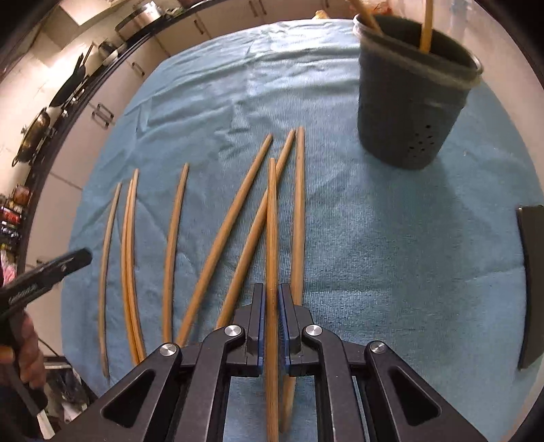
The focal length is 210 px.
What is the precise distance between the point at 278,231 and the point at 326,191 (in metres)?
0.044

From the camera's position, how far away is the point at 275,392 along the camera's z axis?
107 millimetres

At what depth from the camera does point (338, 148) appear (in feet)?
0.492

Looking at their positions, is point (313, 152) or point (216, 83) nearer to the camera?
point (313, 152)

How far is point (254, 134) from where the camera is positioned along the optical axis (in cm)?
17.5

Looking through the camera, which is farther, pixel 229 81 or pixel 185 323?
pixel 229 81

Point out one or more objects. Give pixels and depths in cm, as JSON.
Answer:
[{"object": "loose chopsticks", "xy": [230, 219], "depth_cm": 15.1}, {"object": "dark perforated holder", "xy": [414, 101], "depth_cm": 7.3}]

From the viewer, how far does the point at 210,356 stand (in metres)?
0.064

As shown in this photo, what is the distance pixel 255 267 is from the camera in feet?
0.461

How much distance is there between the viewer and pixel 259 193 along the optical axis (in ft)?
0.512

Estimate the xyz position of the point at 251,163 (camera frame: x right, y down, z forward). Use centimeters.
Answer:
(-1.3, -5.9, 16.6)

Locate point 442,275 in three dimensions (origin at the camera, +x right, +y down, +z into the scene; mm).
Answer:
(119, 28, 103)

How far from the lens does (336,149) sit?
0.150m

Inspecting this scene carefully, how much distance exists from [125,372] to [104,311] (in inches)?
2.86

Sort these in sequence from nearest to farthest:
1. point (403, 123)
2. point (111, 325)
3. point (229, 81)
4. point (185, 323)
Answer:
point (403, 123) < point (185, 323) < point (111, 325) < point (229, 81)

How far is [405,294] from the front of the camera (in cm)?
10.9

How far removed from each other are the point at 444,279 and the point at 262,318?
124 millimetres

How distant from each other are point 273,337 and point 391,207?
0.117 m
